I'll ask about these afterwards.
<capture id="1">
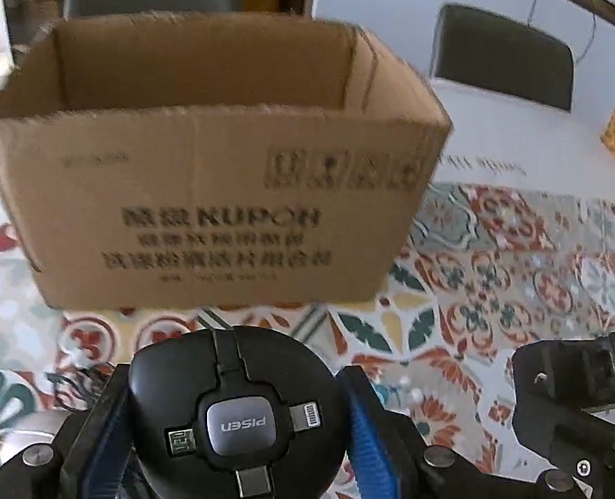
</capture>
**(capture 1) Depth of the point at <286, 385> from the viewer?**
9.7 cm.

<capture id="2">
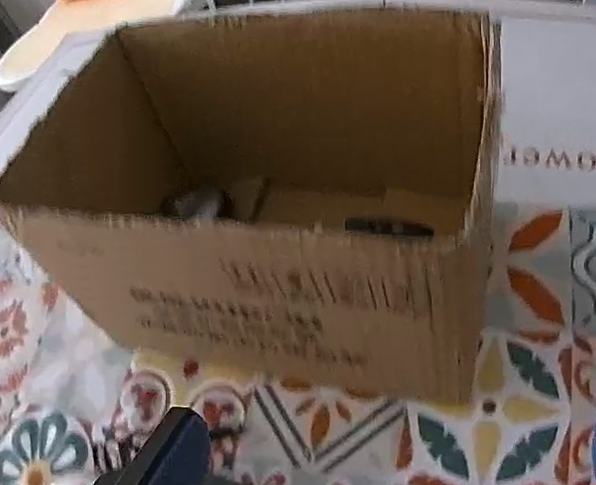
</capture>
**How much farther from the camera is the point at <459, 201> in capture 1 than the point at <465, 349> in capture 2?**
18.5 cm.

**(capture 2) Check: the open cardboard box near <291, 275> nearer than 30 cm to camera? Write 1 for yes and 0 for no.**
1

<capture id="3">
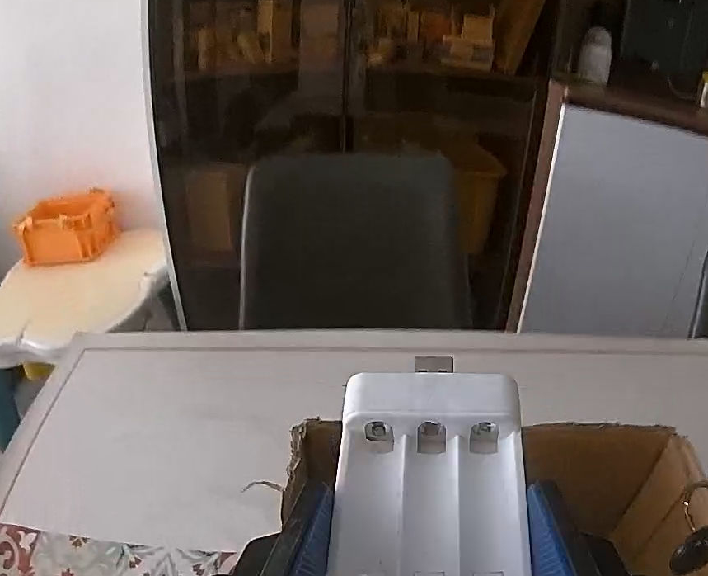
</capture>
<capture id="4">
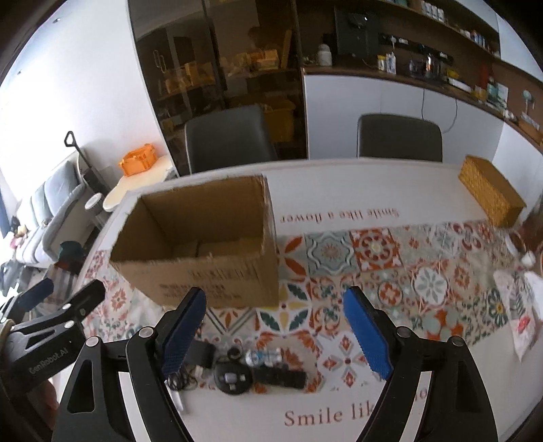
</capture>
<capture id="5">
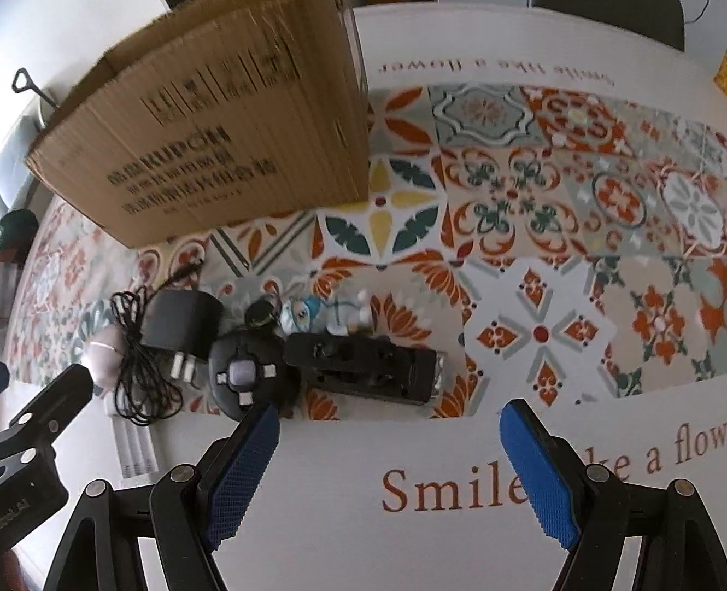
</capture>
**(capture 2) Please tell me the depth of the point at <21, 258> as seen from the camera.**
45.4 cm.

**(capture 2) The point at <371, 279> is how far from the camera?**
19.6 cm.

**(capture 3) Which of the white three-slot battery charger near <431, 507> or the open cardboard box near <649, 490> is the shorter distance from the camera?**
The white three-slot battery charger.

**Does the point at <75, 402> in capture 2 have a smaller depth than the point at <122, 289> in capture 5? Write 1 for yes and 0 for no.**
0

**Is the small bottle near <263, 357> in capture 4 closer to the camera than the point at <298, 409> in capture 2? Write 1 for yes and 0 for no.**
1

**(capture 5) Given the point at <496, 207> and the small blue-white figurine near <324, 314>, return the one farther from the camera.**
The point at <496, 207>.

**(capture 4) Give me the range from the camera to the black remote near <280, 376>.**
22.5 cm.

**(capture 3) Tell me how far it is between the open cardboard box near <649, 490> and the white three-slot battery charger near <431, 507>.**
25.4 cm.

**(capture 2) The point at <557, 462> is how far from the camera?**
25.2 cm.

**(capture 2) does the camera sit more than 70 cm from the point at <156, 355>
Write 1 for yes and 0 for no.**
0

